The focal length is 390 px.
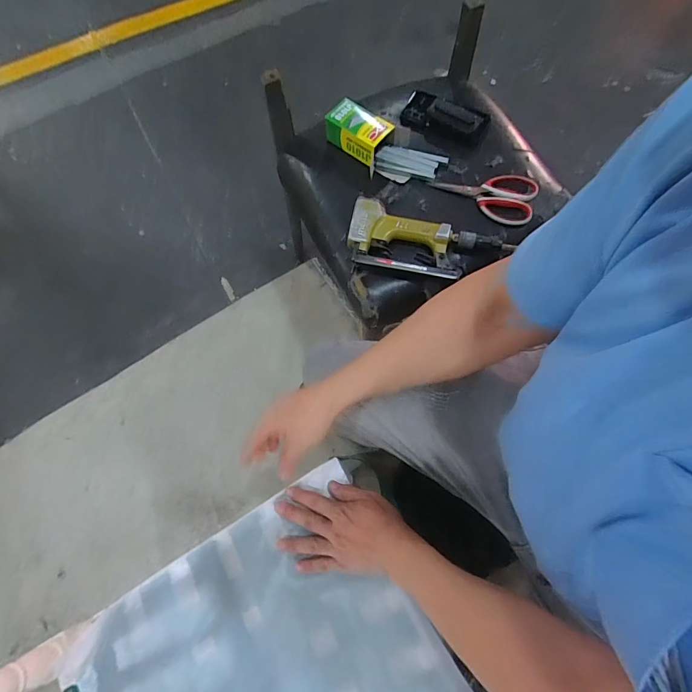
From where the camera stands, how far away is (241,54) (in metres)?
1.48

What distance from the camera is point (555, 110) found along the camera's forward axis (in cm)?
141.7

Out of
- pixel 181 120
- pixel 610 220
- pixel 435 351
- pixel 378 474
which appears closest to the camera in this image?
pixel 610 220

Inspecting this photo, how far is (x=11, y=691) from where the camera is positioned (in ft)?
1.47

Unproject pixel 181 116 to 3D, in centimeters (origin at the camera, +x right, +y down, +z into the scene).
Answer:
(-63.5, -88.7, 149.4)

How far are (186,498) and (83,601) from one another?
31.6 centimetres

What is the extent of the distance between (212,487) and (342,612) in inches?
23.20

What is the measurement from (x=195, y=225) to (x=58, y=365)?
592 mm

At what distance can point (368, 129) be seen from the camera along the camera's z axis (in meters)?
0.71

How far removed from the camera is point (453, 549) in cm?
91.8

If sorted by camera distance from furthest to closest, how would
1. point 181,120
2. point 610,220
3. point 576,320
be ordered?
1. point 181,120
2. point 576,320
3. point 610,220

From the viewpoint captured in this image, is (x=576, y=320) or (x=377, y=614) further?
(x=377, y=614)

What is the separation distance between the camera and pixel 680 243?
0.20 meters

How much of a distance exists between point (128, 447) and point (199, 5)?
188.5 centimetres

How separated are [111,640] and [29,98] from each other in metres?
2.10

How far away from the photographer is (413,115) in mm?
758

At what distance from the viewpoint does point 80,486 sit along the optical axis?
1.00 meters

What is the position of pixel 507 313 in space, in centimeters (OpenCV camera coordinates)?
(16.4, -3.3, 39.2)

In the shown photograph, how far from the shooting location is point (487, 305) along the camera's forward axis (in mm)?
385

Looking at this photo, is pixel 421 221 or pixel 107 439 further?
pixel 107 439

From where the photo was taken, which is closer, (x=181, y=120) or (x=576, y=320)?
(x=576, y=320)

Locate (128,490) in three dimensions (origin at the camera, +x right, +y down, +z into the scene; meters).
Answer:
(-0.568, 0.377, 1.011)

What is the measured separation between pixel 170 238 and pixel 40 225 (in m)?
0.55
